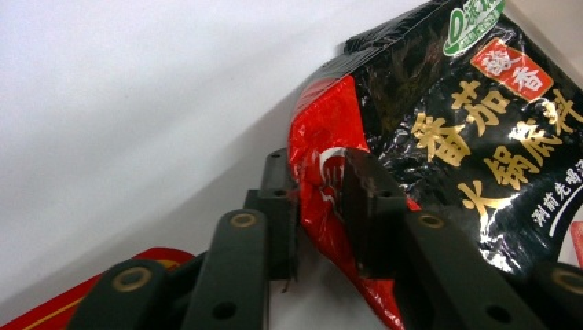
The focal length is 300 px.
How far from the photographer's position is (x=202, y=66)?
11.8 centimetres

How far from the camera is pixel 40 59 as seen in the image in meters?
0.105

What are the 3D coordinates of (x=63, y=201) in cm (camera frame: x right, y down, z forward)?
(-7.2, 1.2, 9.3)

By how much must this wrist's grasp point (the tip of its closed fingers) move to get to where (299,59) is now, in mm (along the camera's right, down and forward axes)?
(-7, -52, 17)

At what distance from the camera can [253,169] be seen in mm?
111

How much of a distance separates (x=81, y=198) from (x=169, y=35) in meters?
0.070

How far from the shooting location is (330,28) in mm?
139

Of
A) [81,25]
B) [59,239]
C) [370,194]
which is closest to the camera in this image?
[370,194]

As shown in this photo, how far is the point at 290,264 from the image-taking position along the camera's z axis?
0.232ft

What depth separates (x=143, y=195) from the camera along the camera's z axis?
3.90 inches

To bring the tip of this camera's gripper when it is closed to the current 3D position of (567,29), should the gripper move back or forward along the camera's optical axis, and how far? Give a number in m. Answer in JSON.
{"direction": "forward", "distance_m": 0.042}

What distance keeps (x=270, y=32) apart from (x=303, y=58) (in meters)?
0.019

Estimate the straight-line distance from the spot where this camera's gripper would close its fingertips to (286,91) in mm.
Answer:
41

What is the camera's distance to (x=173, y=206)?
0.329 feet

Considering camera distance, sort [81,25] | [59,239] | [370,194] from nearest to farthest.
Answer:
[370,194]
[59,239]
[81,25]

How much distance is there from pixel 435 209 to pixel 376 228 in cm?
3.7

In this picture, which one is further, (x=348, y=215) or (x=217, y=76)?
(x=217, y=76)

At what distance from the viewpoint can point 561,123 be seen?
4.77 inches

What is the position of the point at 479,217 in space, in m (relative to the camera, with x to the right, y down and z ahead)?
(0.066, 0.019, 0.103)

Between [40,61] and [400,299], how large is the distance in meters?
0.138

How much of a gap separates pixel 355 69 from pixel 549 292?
6.9cm

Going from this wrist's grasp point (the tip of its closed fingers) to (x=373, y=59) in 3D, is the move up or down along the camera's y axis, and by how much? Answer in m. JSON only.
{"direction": "up", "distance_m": 0.040}

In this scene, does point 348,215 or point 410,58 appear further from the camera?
point 410,58

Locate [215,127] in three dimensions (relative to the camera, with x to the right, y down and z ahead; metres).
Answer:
(-0.028, -0.014, 0.112)

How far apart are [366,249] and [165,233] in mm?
64

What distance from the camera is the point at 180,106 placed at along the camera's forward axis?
4.38 inches
